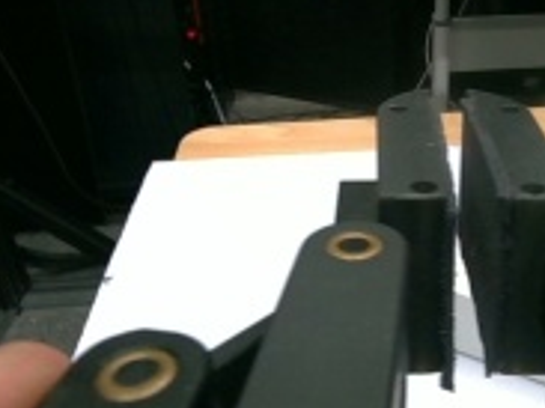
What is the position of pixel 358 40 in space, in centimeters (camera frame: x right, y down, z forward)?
(27.8, -52.6, 204.7)

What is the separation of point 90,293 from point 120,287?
118.3 centimetres

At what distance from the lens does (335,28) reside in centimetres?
206.0

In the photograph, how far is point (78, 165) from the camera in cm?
147.0

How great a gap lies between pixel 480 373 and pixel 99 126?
51.37 inches

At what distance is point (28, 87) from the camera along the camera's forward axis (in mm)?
1377

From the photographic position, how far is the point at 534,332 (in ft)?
0.271

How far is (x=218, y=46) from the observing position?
219.9 centimetres

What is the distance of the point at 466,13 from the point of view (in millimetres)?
2186

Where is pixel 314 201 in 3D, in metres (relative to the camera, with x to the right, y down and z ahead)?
(0.026, -0.002, 0.390)

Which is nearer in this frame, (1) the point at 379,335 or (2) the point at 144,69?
(1) the point at 379,335

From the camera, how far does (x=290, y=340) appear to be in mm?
63

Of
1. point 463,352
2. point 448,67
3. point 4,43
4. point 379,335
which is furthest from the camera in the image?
point 448,67

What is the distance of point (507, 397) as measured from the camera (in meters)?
0.242

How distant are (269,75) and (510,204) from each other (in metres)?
2.195

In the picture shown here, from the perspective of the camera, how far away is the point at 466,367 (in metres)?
0.258

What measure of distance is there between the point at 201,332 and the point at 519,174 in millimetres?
233

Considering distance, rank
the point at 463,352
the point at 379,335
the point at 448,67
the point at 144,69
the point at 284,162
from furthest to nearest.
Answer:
1. the point at 448,67
2. the point at 144,69
3. the point at 284,162
4. the point at 463,352
5. the point at 379,335

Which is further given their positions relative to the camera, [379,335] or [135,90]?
[135,90]

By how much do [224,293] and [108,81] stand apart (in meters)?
1.188

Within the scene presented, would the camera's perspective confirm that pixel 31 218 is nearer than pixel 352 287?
No

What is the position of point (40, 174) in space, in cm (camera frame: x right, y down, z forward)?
(-46.4, -6.3, 144.4)

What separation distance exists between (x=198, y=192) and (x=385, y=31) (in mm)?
1718
